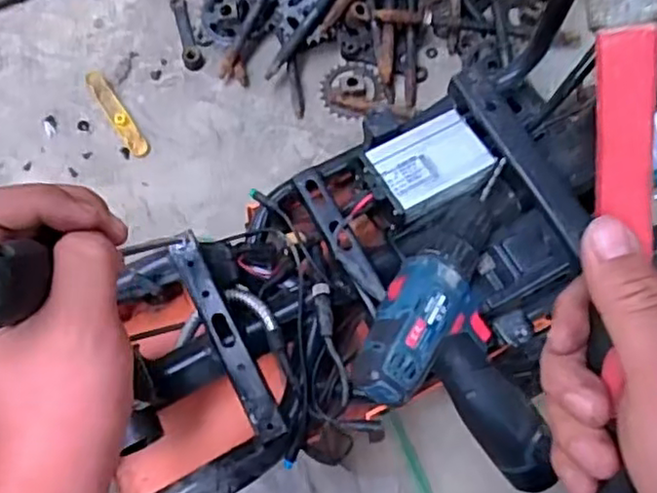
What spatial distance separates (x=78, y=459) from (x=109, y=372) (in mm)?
35

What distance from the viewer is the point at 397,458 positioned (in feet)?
2.601

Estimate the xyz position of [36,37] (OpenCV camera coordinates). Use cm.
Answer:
(-43.5, -31.2, 97.5)

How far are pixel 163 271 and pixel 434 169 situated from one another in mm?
258

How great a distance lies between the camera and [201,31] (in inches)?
37.57

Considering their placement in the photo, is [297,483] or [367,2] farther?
[367,2]

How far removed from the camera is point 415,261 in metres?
0.502

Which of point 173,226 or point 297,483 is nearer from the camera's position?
point 297,483

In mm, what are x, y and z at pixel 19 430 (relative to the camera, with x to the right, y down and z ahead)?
(-118, 70, 250)

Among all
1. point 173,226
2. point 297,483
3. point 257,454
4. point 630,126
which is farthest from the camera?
point 173,226

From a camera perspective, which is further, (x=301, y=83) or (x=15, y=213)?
(x=301, y=83)

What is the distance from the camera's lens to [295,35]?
90.7 cm

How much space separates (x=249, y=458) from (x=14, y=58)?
0.748 meters

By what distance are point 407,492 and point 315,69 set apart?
0.585 metres

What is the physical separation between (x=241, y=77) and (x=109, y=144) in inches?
8.23

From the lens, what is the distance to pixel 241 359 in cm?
52.1

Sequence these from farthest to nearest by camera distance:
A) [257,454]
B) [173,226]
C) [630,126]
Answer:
[173,226], [257,454], [630,126]

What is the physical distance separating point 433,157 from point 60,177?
57.0 centimetres

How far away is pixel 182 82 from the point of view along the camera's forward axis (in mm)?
945

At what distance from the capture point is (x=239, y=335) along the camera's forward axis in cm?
53.2

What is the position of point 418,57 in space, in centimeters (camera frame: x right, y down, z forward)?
(13.2, -27.7, 96.0)

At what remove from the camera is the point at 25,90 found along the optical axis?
0.952 m

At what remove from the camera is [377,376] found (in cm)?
46.5
